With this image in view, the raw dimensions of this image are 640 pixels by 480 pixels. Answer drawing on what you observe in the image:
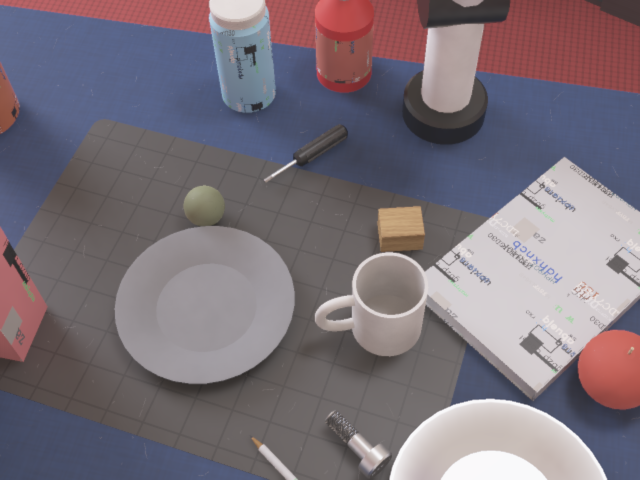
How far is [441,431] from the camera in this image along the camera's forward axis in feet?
2.498

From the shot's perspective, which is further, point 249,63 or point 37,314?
point 249,63

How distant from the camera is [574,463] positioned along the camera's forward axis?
0.744 m

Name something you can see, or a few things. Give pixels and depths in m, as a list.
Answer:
- bolt (360, 445): 0.750 m
- book (541, 276): 0.842 m

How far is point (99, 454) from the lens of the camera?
77.4 cm

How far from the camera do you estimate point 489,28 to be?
88.12 inches

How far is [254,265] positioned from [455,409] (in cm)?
24.7

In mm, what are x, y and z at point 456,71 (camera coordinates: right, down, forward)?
(141, -175, 890)

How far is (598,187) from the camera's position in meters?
0.900

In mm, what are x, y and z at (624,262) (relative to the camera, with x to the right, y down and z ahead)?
(301, 22, 849)

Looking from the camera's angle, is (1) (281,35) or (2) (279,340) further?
(1) (281,35)

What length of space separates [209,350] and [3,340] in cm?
18.9

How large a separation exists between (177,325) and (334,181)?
235 mm

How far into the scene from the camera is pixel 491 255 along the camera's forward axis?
0.856 metres

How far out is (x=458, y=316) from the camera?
0.820 meters

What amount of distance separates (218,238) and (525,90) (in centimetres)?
40.5

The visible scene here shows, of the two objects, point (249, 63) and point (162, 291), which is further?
point (249, 63)

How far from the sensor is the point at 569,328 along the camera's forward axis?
2.658ft
